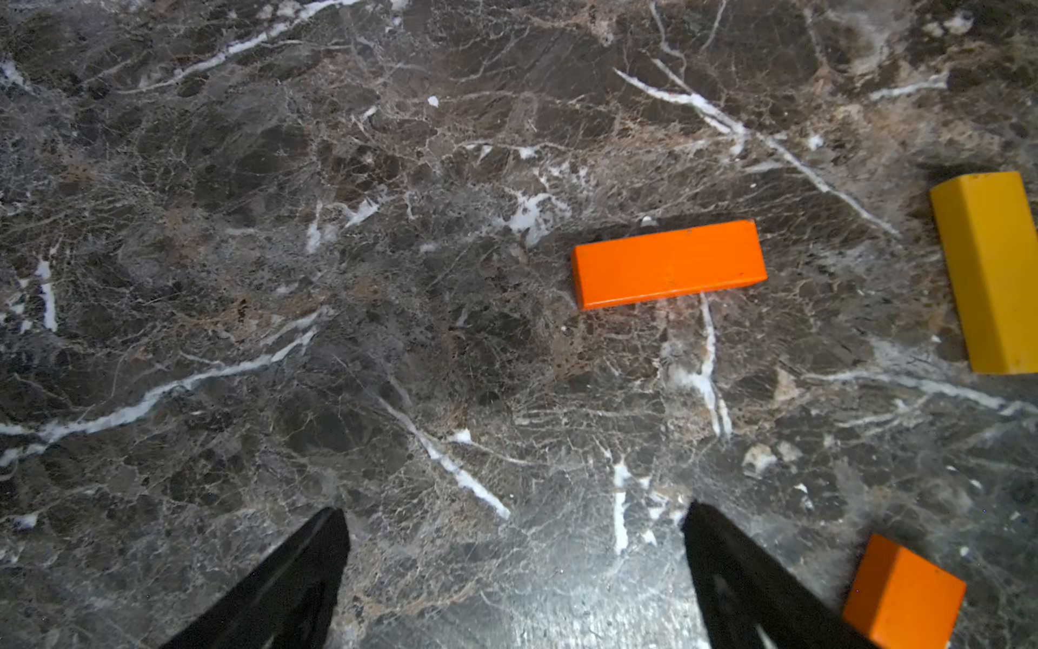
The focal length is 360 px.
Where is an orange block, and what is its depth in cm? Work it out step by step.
Position in the image: (668, 264)
Endpoints: (574, 279), (760, 250)
Size in the image = √((760 − 574)² + (279 − 250)²) = 188 px
True size ≈ 9.0 cm
Depth = focal length × true size ÷ size in the image = 360 × 9.0 ÷ 188 = 17.2 cm
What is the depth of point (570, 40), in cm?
21.0
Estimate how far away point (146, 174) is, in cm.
20.6
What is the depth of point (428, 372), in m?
0.186
